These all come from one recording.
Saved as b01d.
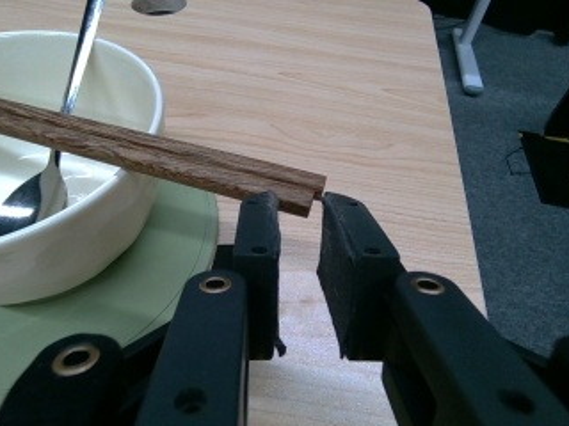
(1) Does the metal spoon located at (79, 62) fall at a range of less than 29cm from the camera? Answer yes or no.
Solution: Yes.
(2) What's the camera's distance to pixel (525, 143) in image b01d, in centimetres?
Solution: Around 125.2cm.
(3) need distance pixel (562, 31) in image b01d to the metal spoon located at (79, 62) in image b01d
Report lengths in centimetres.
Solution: Around 215.3cm.
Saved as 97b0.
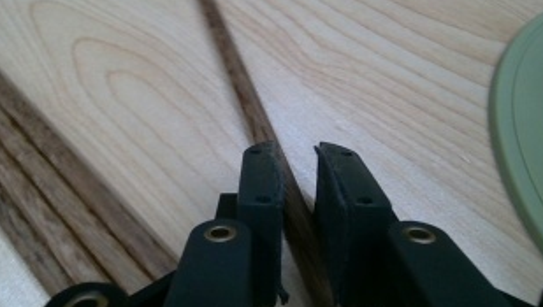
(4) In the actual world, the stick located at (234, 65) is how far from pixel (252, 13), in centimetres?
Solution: Around 2.8cm.
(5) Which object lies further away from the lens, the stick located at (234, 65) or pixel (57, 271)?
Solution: The stick located at (234, 65).
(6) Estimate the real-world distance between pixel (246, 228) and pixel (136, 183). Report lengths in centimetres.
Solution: Around 5.7cm.
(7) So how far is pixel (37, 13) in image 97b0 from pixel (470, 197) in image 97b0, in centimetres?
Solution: Around 16.8cm.
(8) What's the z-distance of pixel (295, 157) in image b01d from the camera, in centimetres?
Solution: Around 22.9cm.
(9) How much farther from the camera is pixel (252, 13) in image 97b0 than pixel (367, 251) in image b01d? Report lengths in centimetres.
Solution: 7.3cm.
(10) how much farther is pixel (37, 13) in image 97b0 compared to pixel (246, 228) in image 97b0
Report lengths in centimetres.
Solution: Around 7.8cm.
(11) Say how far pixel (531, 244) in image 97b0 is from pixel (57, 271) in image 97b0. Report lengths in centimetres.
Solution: Around 13.1cm.
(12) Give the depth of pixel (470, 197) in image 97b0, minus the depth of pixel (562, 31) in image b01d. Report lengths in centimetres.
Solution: -160.6cm.
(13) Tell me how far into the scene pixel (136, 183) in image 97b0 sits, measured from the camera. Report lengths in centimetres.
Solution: Around 11.3cm.
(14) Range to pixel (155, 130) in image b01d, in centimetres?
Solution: Around 11.4cm.
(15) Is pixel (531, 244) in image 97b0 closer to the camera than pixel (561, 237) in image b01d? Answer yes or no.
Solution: Yes.
